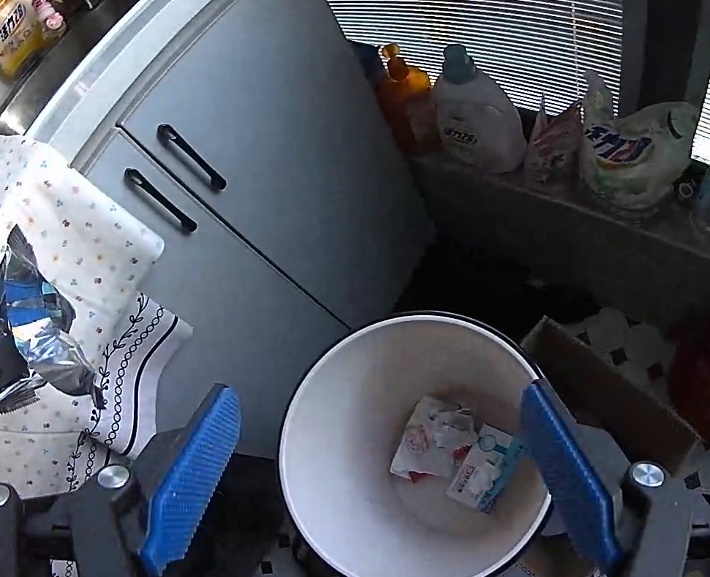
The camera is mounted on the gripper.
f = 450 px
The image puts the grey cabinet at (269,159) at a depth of 592 mm.
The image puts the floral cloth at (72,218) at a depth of 373 mm.
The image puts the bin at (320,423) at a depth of 427 mm.
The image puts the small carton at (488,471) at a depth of 499 mm.
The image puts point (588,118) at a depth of 559 mm.
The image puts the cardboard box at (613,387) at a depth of 554 mm.
